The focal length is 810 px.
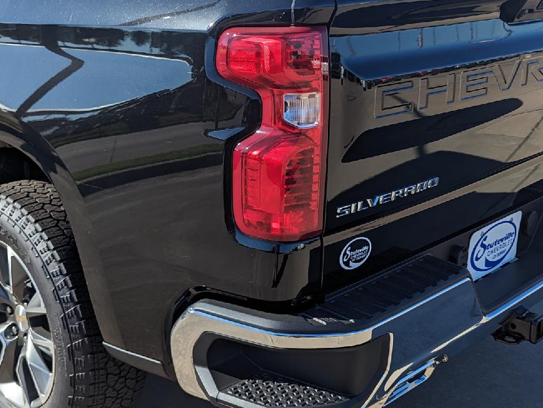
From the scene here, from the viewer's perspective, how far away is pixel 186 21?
6.34 ft

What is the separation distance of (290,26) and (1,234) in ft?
4.05

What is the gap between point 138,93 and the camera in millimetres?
2035

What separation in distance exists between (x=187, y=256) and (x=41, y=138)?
1.97 ft

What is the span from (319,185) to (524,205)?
1.13 meters

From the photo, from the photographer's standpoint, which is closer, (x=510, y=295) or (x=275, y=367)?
(x=275, y=367)

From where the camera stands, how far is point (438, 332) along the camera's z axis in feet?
7.10

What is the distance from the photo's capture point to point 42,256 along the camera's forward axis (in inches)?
93.2

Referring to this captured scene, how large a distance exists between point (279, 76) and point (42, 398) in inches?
54.7

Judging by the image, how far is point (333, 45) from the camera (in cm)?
186

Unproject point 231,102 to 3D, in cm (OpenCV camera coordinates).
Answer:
(-9, -24, 188)

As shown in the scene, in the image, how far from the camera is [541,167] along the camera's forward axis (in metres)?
2.83

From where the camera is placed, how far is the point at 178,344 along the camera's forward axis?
6.90 ft

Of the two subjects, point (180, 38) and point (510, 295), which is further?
point (510, 295)

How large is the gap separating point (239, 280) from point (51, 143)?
710mm

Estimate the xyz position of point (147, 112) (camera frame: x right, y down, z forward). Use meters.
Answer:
(-0.32, -0.23, 2.02)

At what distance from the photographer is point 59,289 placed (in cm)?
235

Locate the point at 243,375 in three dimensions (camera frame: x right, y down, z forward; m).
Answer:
(-0.08, 0.44, 2.10)

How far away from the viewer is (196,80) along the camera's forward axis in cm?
191

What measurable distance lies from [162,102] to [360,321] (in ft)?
2.35
